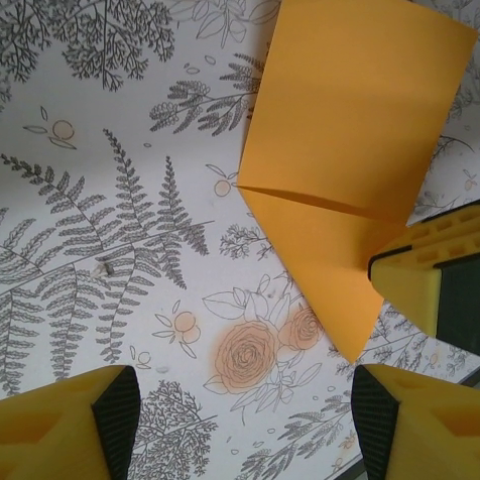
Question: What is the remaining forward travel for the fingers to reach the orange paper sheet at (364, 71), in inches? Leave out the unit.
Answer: 4

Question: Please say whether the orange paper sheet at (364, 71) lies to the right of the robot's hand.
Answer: Yes.

